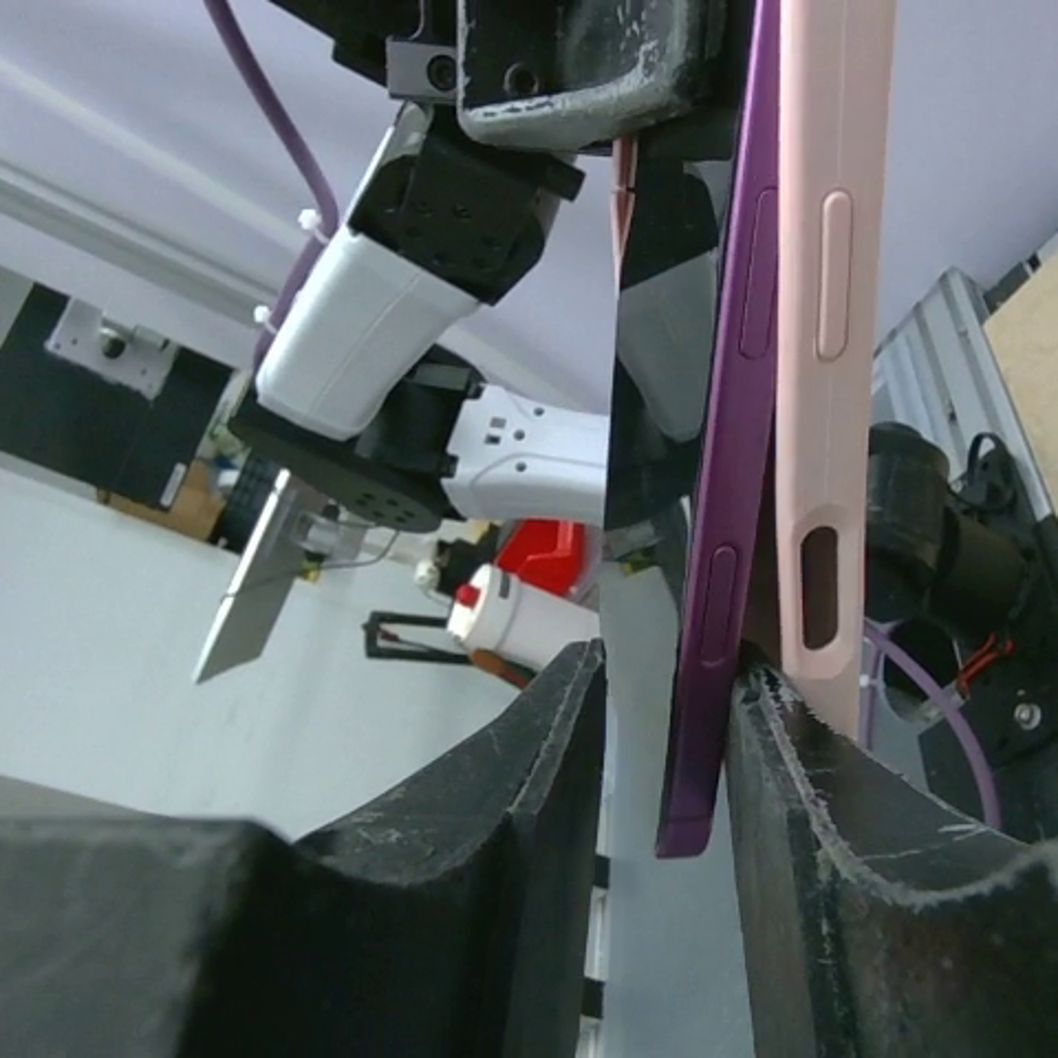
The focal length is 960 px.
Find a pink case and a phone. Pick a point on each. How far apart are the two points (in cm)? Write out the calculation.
Pink case: pixel (825, 486), depth ≈ 11.0 cm
Phone: pixel (741, 395), depth ≈ 11.1 cm
Offset in the image plane ≈ 1.4 cm
Depth offset = 11.1 - 11.0 = 0.1 cm
Distance = √(offset in the image plane² + depth offset²) = √(1.4² + 0.1²) = 1.4 cm
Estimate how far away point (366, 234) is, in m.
0.33
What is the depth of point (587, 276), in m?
0.76
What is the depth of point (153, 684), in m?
2.54
